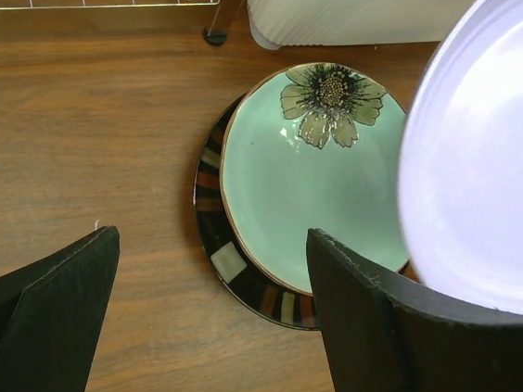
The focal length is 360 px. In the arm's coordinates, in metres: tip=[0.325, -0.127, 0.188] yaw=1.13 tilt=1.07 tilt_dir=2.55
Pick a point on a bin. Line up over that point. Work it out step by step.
Bin: at (347, 3)
Spot straight below the gripper: (168, 245)
Gap right in the picture ≈ 0.121 m
Gap up in the picture ≈ 0.185 m
Picture right, in the arm's axes = (cos(yaw), sin(yaw)) = (cos(1.13), sin(1.13)) = (0.427, 0.904)
Picture up, in the arm's axes = (-sin(yaw), cos(yaw)) = (-0.904, 0.427)
Move = gap right × picture right + gap up × picture up = 0.121 × (0.427, 0.904) + 0.185 × (-0.904, 0.427) = (-0.116, 0.188) m
New position = tip + move = (0.325, -0.127) + (-0.116, 0.188) = (0.209, 0.061) m
Distance to move = √((-0.116)² + 0.188²) = 0.221 m
Lined up before moving (within 0.02 m)? 0.221 ≥ 0.02, so no
